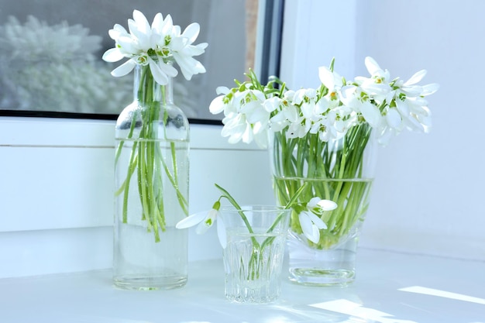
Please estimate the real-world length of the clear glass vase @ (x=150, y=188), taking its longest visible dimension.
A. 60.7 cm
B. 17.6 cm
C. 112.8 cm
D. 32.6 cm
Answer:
B
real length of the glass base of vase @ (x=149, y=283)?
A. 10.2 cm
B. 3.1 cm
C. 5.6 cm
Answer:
C
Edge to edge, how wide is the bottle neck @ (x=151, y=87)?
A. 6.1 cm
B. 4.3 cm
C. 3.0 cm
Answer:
C
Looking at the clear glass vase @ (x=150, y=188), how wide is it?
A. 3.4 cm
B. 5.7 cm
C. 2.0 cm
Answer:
B
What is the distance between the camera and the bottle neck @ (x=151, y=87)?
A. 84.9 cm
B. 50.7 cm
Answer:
A
